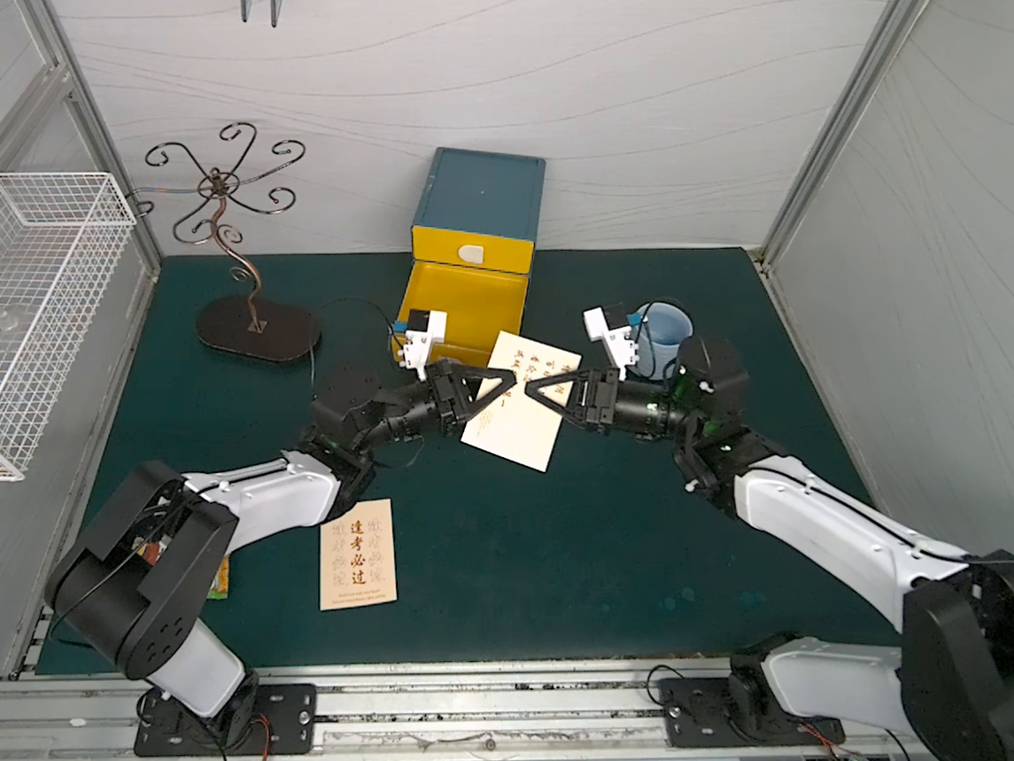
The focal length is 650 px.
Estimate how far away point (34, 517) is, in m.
0.888
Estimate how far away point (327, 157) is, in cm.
110.9
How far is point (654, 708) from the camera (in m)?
0.765
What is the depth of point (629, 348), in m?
0.741
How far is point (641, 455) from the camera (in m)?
0.711
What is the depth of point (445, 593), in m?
0.842
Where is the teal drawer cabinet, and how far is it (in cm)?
(473, 191), 102.7 cm
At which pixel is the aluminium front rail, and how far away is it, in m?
(42, 722), 0.768 m
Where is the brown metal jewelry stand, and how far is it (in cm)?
(259, 328), 111.2 cm
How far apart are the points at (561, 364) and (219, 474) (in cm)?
40.0
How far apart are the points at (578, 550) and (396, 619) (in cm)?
25.8
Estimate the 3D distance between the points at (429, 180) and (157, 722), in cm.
80.4
